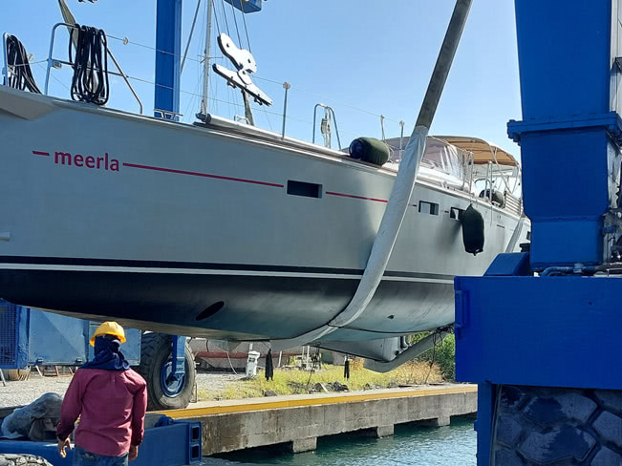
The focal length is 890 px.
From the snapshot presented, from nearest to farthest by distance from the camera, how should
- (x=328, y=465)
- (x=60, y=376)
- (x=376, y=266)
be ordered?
(x=376, y=266), (x=328, y=465), (x=60, y=376)

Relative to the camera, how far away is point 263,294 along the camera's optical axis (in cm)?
721

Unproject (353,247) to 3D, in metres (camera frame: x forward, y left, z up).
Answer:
(7.70, -0.37, -0.13)

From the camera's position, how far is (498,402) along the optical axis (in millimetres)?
3583

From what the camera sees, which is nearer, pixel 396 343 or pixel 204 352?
pixel 396 343

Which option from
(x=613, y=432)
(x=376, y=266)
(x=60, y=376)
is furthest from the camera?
(x=60, y=376)

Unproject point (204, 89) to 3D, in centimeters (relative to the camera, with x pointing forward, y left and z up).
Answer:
(743, 87, 119)

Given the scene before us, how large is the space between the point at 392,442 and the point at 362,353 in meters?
5.95

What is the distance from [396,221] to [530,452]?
4.22 m

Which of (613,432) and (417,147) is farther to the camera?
(417,147)

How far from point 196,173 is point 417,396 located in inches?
434

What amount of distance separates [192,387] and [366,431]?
5210 millimetres

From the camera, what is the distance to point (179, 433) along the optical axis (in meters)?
7.08

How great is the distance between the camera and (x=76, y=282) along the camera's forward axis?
638 cm

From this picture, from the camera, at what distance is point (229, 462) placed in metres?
7.39

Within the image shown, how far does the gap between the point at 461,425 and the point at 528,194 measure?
15.2 metres

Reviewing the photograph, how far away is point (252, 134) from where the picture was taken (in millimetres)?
7144

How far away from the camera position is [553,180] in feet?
13.6

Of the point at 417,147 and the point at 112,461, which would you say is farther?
the point at 417,147

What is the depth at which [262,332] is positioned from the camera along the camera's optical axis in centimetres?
787

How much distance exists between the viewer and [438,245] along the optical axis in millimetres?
8981

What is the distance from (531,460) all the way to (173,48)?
8417mm

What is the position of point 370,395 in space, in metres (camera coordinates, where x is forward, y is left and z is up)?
(16.31, -1.09, -2.98)
